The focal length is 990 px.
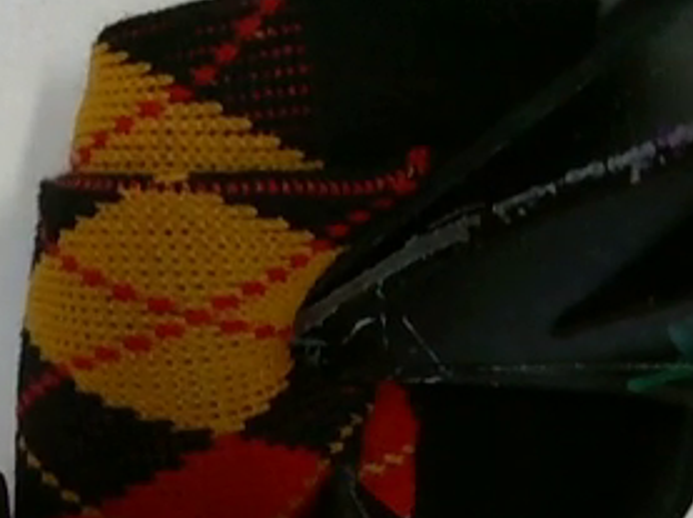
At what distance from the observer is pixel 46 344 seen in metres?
0.130

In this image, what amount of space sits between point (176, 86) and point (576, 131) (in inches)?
1.90

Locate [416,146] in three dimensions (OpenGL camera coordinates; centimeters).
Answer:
(0.8, 1.4, -12.8)

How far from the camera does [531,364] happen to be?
0.437 feet

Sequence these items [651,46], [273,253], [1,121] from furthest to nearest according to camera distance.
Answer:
1. [1,121]
2. [273,253]
3. [651,46]

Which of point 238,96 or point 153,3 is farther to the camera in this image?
point 153,3

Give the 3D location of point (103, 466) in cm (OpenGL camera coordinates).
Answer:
(-3.3, -2.8, -12.7)

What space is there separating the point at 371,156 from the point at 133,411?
0.045 m

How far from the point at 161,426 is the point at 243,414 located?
0.44 inches

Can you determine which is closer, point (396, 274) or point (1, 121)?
point (396, 274)

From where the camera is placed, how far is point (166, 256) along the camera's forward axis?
0.126 meters

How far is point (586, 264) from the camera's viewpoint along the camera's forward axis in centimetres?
11.9

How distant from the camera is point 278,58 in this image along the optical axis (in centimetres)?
12.5

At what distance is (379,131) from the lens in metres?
0.127

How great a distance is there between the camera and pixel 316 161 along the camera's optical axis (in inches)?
5.01

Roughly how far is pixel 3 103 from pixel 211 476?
67 mm

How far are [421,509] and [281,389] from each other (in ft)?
0.139

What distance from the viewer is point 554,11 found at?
0.413ft

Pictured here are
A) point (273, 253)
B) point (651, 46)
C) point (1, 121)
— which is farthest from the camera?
point (1, 121)

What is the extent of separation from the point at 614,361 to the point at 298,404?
41 millimetres

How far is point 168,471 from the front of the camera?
5.04 inches

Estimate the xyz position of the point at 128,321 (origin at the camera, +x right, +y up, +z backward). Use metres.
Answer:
(-0.028, -0.008, -0.126)

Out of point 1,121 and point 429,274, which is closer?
point 429,274
